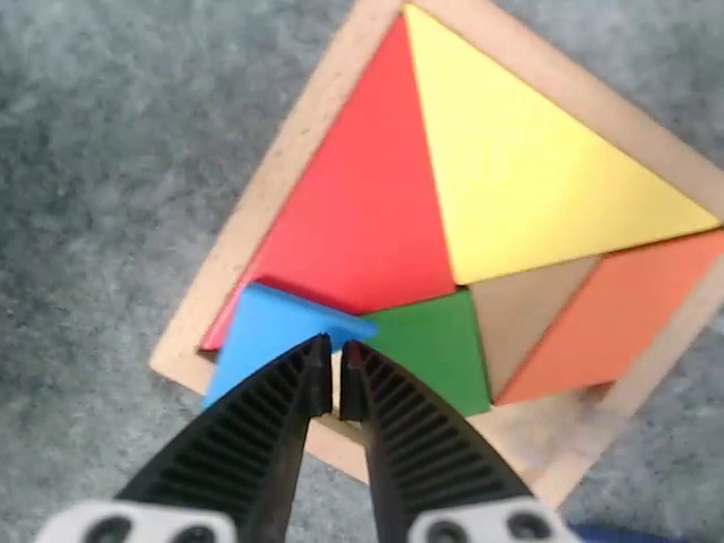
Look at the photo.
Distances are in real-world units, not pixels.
Distance between point (178, 420) and point (52, 255) please -> 5.7 cm
Is point (464, 72) nearer the camera than point (178, 420), or is it the reverse? -> point (464, 72)
Along the viewing direction, how far away is point (708, 54)? -> 13.0 cm
Point (528, 350) is how far from the camera? -> 13.9 cm
